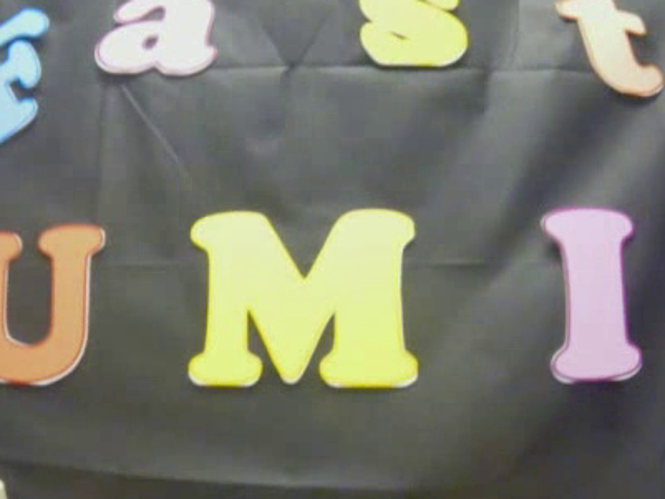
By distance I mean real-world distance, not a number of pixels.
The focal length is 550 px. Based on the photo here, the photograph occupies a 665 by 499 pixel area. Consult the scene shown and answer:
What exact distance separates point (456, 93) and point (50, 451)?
0.993m

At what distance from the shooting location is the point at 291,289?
0.816 m

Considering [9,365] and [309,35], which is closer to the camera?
[9,365]

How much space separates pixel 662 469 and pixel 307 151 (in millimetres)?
849

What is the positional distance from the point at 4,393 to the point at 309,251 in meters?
0.608

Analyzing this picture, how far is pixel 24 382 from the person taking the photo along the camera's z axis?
2.553 ft

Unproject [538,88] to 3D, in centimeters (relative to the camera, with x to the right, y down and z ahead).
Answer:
(37.1, -33.6, 86.6)

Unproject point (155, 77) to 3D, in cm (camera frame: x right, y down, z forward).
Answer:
(-29.9, -36.6, 88.4)

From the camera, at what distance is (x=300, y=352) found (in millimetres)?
792

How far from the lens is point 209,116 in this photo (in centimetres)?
86.9

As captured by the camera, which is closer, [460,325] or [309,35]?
[460,325]

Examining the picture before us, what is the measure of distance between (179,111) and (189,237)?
25.7 centimetres

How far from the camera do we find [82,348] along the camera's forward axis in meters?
0.790

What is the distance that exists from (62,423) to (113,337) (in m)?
0.199

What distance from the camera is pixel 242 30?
0.908m

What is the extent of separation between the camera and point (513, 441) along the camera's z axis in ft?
2.412

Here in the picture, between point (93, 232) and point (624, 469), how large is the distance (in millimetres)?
992

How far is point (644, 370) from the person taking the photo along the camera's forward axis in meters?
0.751

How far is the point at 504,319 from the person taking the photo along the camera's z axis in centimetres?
78.0

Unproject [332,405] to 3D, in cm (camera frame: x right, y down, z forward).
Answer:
(0.4, 26.4, 76.9)

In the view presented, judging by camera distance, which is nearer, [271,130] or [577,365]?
[577,365]
